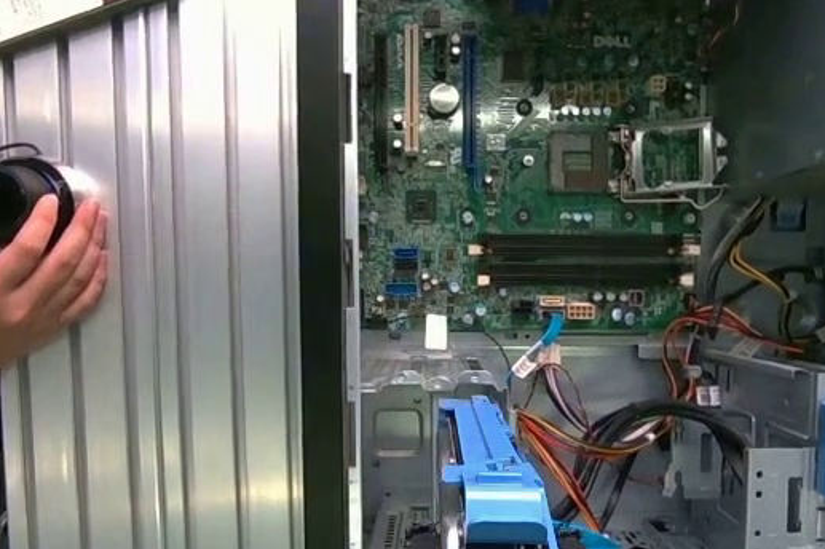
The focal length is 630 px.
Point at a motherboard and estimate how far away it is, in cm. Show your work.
Pixel: (535, 139)
Edge pixels: (533, 326), (538, 9)
Size in the image = √((538 − 533)² + (326 − 9)²) = 317 px
Real size ≈ 22.1 cm
Depth = focal length × real size / size in the image = 630 × 22.1 / 317 = 43.9 cm
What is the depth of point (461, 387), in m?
0.310
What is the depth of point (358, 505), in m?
0.305
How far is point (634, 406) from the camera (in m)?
0.412
